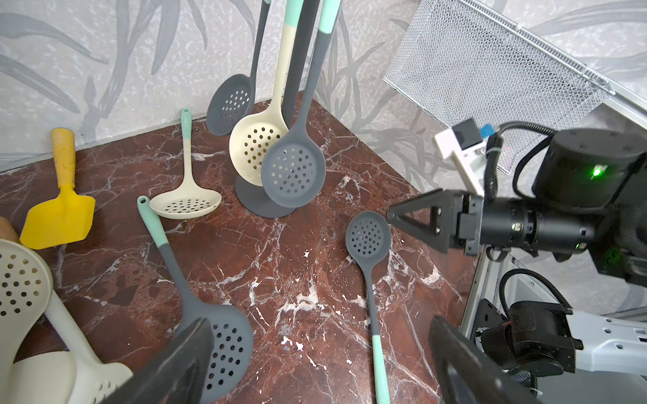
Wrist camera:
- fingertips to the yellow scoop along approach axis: 20.9 cm
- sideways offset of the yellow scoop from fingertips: left by 36.7 cm
